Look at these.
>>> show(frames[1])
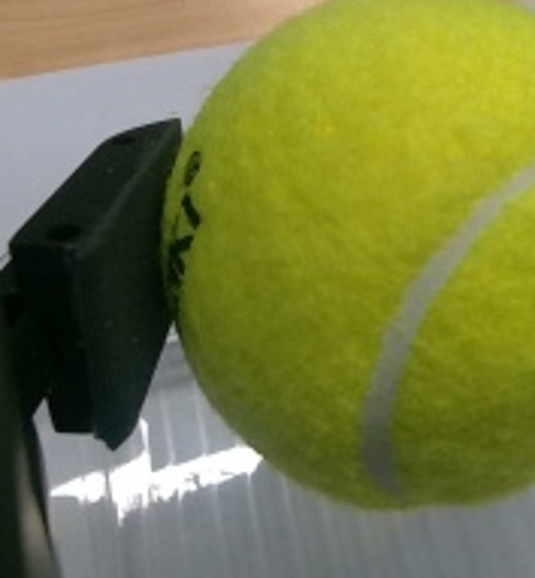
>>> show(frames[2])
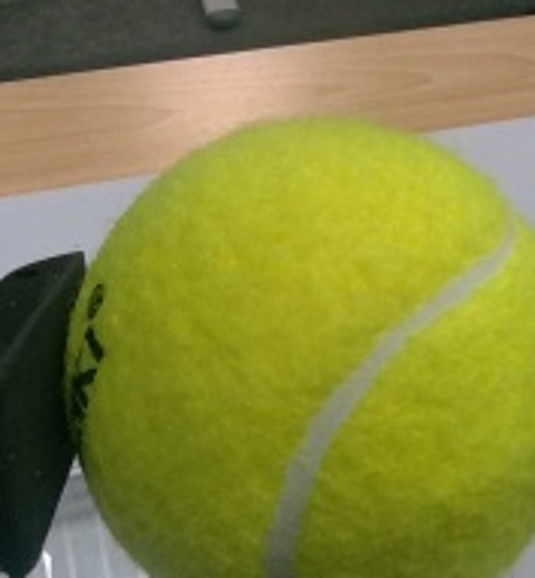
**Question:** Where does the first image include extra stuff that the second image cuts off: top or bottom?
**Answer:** bottom

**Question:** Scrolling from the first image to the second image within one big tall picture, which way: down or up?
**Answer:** up

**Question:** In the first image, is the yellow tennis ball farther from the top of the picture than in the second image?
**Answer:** no

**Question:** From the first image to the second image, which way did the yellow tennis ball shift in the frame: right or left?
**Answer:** left

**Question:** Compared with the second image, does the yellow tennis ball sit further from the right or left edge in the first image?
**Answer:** left

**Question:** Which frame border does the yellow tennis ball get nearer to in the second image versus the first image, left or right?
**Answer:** left

